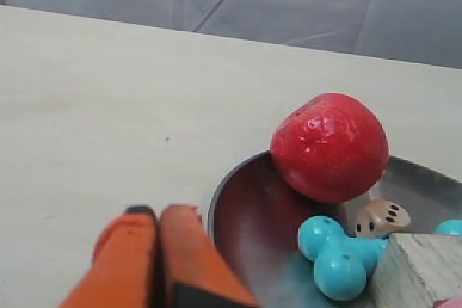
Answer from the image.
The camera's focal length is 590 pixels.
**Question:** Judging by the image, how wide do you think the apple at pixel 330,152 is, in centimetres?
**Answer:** ~7.9 centimetres.

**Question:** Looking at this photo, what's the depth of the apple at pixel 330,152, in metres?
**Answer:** ~0.412 metres.

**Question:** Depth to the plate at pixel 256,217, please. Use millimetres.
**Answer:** ~422 millimetres.

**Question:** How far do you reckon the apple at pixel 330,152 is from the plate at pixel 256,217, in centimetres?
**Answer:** ~7.0 centimetres.

